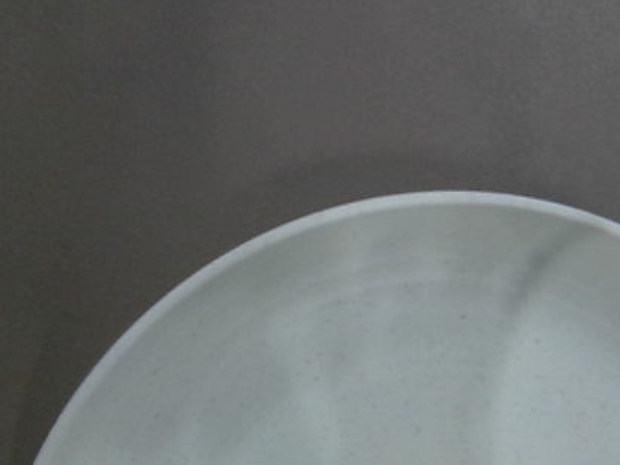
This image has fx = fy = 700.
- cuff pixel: not in view
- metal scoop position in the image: not in frame
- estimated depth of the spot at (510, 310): 17.4 cm
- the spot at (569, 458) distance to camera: 17.3 cm
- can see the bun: no
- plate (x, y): (418, 310)
